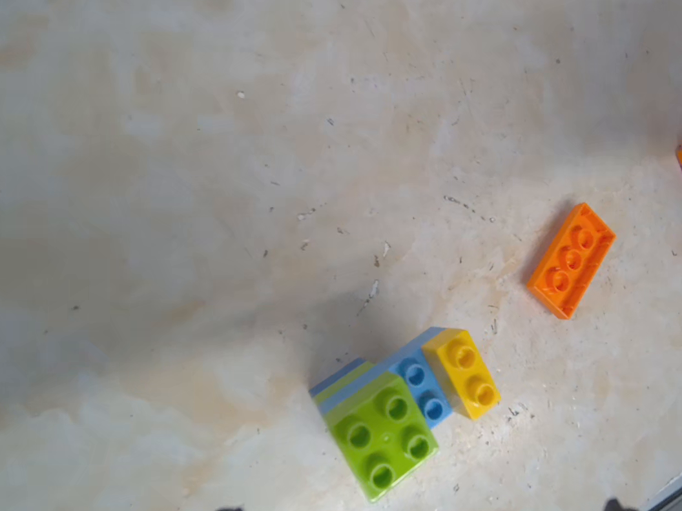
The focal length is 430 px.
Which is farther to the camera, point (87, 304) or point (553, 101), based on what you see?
point (553, 101)

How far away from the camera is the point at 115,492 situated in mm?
208

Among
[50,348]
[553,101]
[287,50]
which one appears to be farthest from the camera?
[553,101]

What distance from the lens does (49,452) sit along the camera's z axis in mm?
206

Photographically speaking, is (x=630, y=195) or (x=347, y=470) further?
(x=630, y=195)

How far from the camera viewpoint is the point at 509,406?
0.794 feet

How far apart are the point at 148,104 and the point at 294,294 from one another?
0.11m

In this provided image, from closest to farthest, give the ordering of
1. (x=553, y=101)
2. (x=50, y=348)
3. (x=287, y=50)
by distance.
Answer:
1. (x=50, y=348)
2. (x=287, y=50)
3. (x=553, y=101)

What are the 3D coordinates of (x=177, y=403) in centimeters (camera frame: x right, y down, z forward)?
(-7.3, 6.5, 21.5)

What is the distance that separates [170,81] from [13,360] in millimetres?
134

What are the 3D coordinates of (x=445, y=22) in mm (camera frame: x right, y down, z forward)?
(65, -130, 259)

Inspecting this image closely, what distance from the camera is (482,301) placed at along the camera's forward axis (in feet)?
0.81

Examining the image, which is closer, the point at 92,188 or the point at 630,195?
the point at 92,188

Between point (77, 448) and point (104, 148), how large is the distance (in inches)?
4.93

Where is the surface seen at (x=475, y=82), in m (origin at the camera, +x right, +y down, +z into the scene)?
(0.084, -0.098, 0.259)

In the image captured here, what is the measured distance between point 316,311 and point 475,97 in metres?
0.15

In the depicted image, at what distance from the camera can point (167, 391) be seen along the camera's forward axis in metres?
0.21

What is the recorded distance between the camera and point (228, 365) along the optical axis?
8.67 inches

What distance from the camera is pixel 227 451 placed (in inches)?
8.51

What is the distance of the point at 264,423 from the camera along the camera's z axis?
0.722 feet

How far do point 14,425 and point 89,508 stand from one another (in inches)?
1.77

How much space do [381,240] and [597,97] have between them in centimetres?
18.1

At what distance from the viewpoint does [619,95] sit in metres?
0.28
